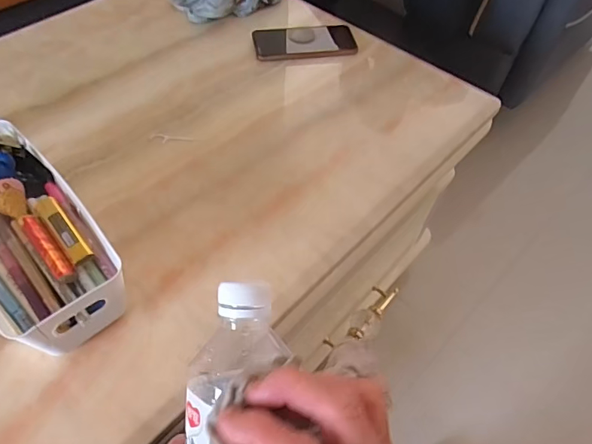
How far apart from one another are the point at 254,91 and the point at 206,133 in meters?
0.108

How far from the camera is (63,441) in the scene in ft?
1.200

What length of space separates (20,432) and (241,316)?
260mm

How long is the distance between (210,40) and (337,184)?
1.168 ft

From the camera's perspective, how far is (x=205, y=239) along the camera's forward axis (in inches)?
19.49

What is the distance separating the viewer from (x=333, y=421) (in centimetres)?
20.0

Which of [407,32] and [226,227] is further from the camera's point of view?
[407,32]

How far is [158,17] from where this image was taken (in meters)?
0.765

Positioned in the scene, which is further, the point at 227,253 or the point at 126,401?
the point at 227,253

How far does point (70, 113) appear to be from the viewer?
23.86 inches

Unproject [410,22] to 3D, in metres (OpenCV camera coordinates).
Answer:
(0.275, -0.479, 1.087)

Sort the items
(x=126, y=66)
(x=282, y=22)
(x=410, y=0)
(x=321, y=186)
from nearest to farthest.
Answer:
1. (x=321, y=186)
2. (x=126, y=66)
3. (x=282, y=22)
4. (x=410, y=0)

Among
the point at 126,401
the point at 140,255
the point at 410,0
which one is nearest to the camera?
the point at 126,401

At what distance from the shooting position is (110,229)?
494 millimetres

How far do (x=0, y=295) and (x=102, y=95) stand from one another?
357 millimetres

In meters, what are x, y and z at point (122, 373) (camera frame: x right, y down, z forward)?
(-0.159, 0.138, 0.404)

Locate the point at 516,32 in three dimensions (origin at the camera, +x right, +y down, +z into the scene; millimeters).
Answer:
(517, -447, 1073)

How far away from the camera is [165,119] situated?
0.612 metres

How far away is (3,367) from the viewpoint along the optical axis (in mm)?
400

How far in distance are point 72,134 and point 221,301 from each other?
0.441 metres

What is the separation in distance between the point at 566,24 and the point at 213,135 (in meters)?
0.883

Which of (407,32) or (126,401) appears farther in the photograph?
(407,32)

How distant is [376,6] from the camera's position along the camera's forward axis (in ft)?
3.552
